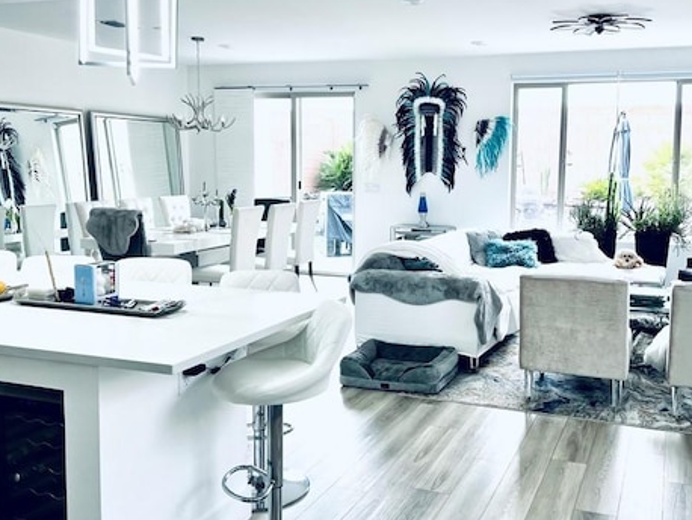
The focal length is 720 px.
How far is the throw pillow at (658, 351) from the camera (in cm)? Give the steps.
Endpoints: (666, 324), (661, 372)
Physical span ≈ 28.6 cm
Span in the image = sqrt((666 - 661)^2 + (372 - 324)^2) = 48 px
Depth = focal length * physical span / span in the image = 720 * 28.6 / 48 = 429.0 cm
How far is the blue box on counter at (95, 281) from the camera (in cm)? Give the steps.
Endpoints: (73, 283), (118, 283)
Physical span ≈ 16.7 cm
Span in the image = 118 - 73 = 45 px
Depth = focal length * physical span / span in the image = 720 * 16.7 / 45 = 267.2 cm
